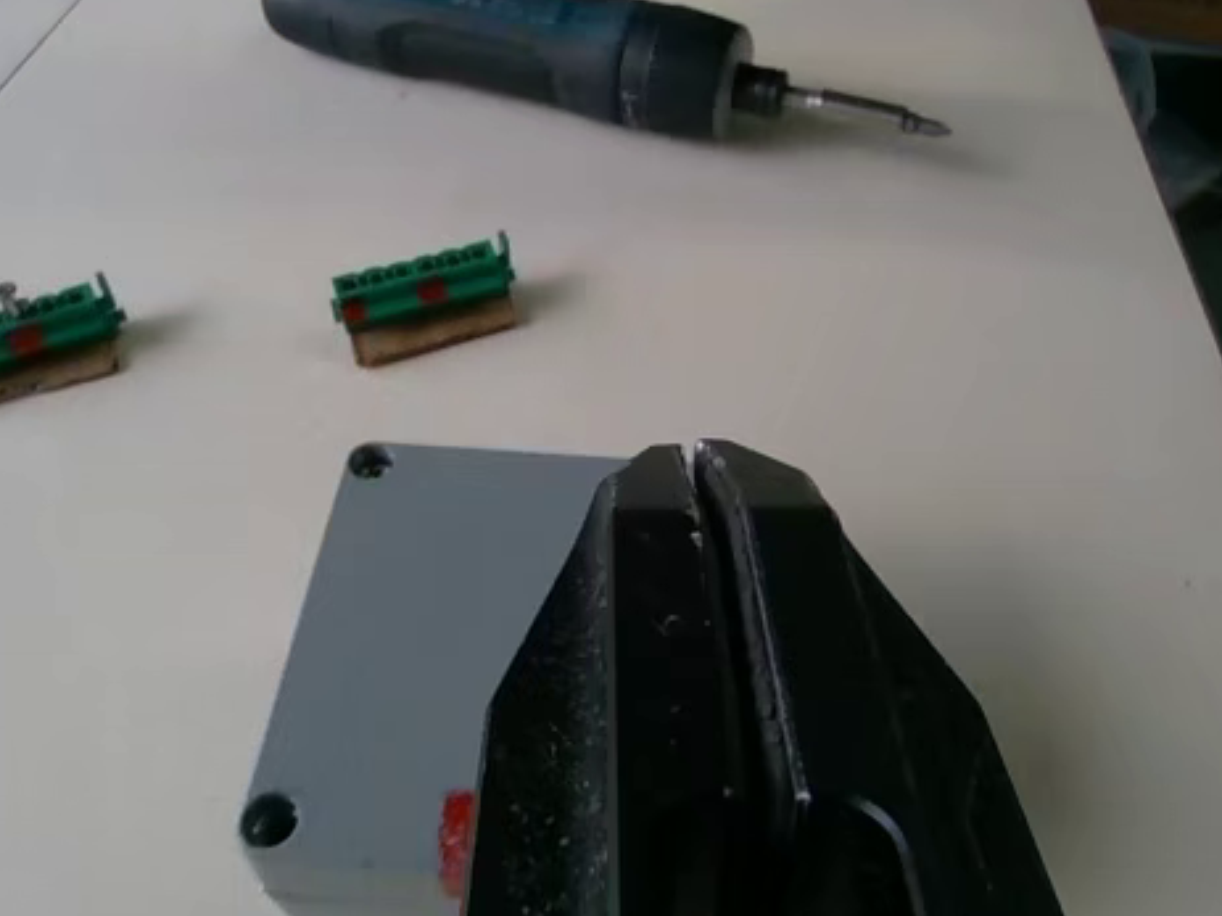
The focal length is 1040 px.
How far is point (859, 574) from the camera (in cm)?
7.2
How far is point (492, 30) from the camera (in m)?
0.328
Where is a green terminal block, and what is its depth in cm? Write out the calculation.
Location: (471, 273)
Edge pixels: (333, 309), (511, 262)
Apparent span = sqrt((511 - 333)**2 + (309 - 262)**2) = 184 px
Physical span ~ 4.9 cm
Depth = focal length * physical span / apparent span = 1040 * 4.9 / 184 = 27.7 cm
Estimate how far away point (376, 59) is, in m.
0.356
